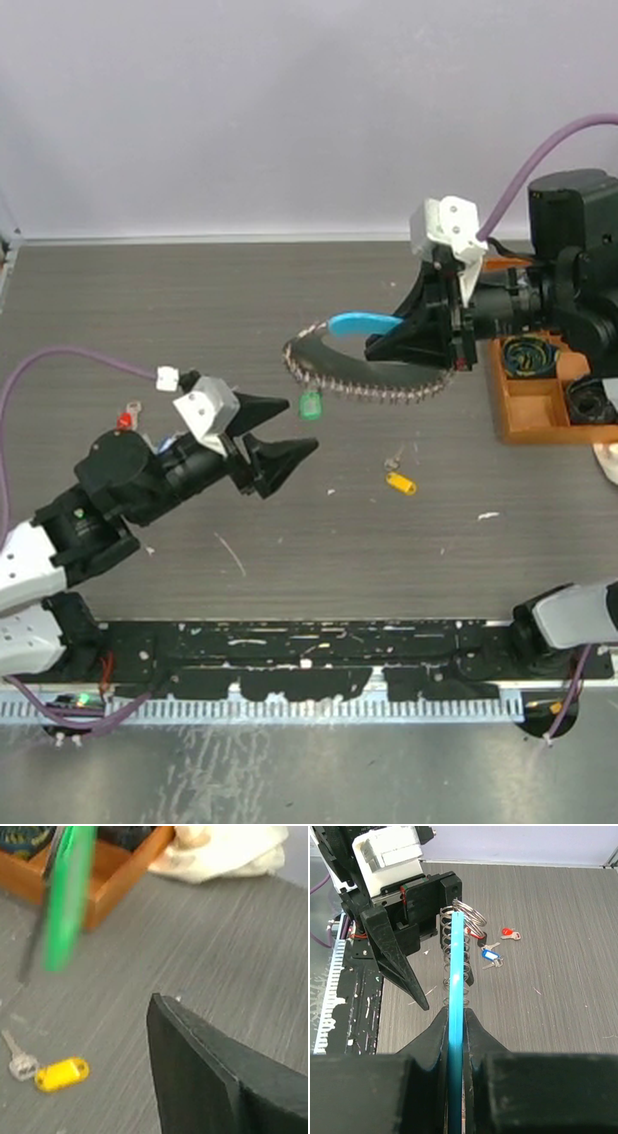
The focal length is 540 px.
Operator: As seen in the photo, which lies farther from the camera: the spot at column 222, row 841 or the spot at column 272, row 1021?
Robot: the spot at column 222, row 841
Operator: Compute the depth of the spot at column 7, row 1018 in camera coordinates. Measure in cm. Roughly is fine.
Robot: 48 cm
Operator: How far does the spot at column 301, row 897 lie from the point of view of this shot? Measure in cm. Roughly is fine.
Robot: 70 cm
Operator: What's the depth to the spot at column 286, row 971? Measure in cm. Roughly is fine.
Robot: 61 cm
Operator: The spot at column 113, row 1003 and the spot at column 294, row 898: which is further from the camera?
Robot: the spot at column 294, row 898
